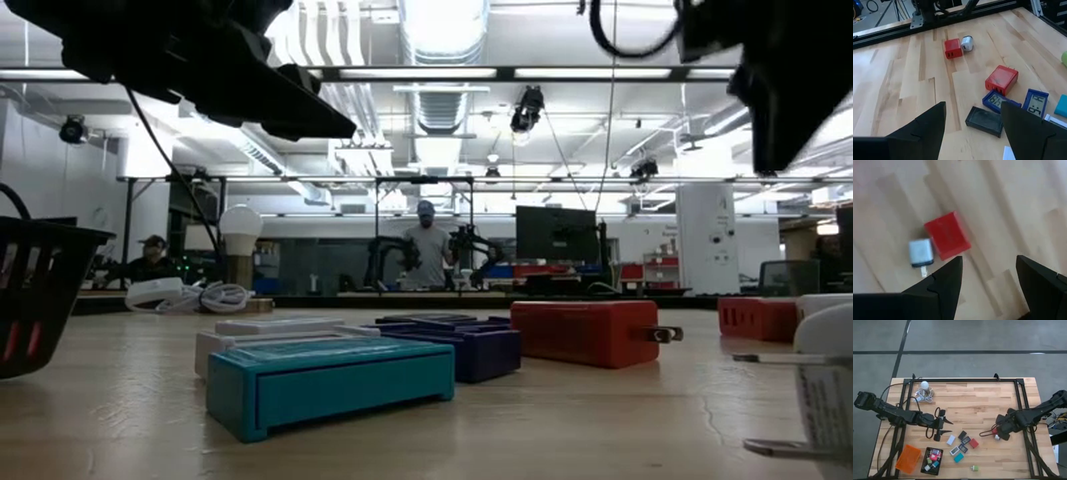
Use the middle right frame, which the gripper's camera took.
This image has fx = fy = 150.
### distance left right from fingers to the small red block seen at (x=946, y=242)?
0.053 metres left.

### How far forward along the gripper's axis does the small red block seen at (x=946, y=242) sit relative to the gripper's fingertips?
~0.081 metres.

